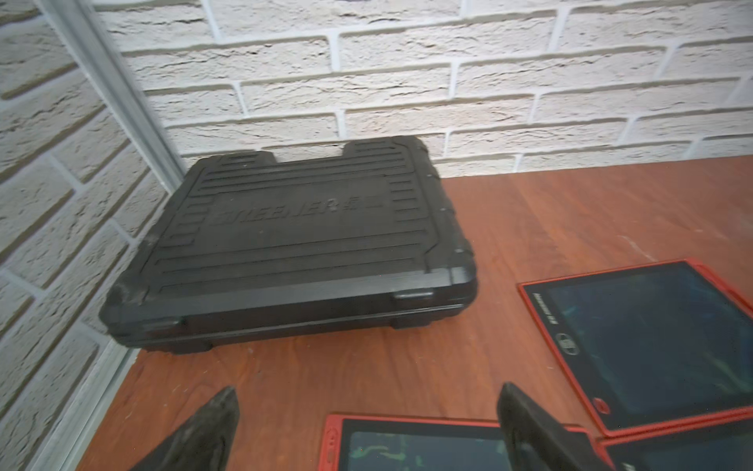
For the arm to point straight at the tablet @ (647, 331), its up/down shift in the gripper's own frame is 10.3cm down.
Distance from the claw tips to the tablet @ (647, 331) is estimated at 32.1cm.
